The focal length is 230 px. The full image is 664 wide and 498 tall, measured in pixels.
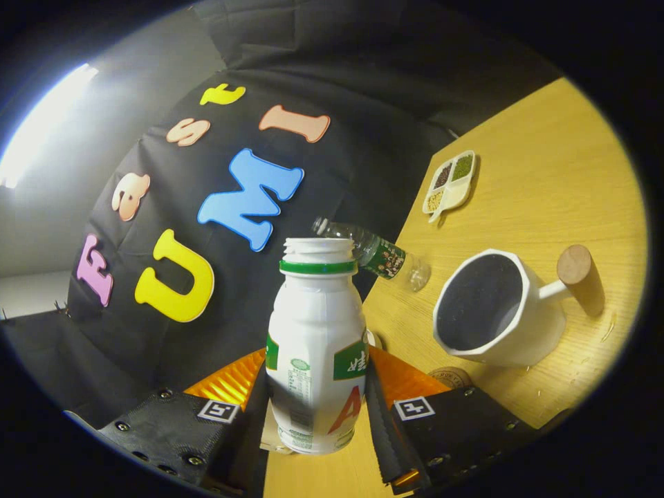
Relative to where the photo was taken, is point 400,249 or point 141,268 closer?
point 400,249

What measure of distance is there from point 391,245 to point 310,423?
1.023ft

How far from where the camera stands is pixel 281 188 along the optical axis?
747 mm

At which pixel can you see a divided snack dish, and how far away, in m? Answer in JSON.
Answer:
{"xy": [451, 183], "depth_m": 0.425}

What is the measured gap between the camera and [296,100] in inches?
31.52

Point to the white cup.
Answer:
(497,311)

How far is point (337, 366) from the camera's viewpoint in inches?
3.60

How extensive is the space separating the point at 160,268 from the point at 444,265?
85.9 centimetres

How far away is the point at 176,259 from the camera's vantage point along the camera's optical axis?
26.14 inches

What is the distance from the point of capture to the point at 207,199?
70.9cm

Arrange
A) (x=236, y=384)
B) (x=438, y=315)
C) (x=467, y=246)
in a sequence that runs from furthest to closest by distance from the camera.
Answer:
(x=467, y=246) > (x=438, y=315) > (x=236, y=384)

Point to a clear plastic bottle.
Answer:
(373,252)

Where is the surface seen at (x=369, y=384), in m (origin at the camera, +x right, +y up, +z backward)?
(0.020, -0.081, -0.097)

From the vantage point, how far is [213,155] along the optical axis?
73.3cm

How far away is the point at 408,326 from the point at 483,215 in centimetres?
22.9

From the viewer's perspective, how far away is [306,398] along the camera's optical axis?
0.088 m

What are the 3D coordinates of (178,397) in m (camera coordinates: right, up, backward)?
(-0.059, -0.066, -0.054)

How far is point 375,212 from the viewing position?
77.1 cm

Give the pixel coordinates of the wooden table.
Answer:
(535, 173)

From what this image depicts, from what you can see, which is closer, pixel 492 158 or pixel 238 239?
pixel 492 158

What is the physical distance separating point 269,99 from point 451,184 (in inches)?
35.51
